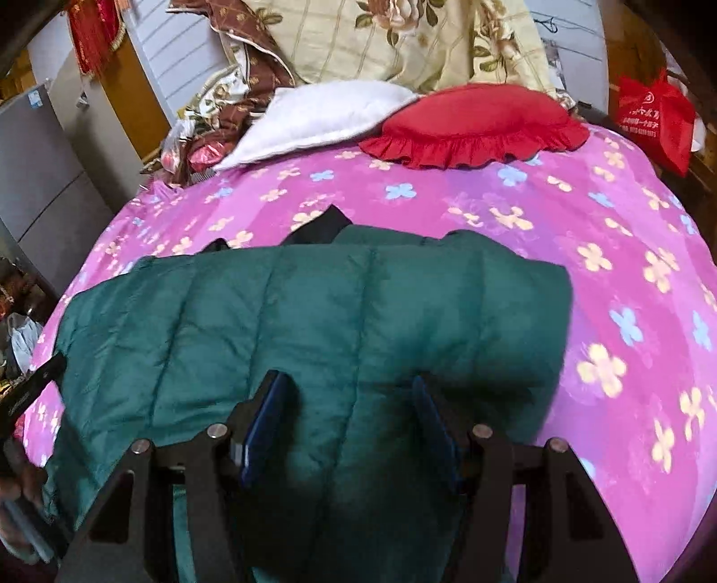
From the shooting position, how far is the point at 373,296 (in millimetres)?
129

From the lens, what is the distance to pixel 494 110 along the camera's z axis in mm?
287

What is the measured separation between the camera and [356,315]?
0.128 meters

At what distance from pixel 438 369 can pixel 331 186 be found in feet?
0.993

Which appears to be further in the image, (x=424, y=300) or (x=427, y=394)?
(x=424, y=300)

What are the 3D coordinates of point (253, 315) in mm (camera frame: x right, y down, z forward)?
(-50, 4, 141)

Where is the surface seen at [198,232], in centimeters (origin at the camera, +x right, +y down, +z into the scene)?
(-23.3, -11.8, 37.9)

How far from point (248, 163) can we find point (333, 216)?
1.225ft

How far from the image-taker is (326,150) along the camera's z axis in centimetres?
44.6

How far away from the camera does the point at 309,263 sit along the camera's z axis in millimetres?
149

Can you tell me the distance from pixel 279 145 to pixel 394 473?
544 mm

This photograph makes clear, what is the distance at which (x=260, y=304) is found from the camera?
0.143 meters

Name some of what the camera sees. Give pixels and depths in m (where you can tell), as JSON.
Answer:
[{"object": "jacket", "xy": [314, 305], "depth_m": 0.133}, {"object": "bedspread", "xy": [605, 251]}]

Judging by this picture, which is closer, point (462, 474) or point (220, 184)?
point (462, 474)

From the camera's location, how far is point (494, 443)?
0.066 m

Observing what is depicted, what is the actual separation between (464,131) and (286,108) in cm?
39.3

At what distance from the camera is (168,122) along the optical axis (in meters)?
0.833

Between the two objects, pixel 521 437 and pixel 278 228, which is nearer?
pixel 521 437
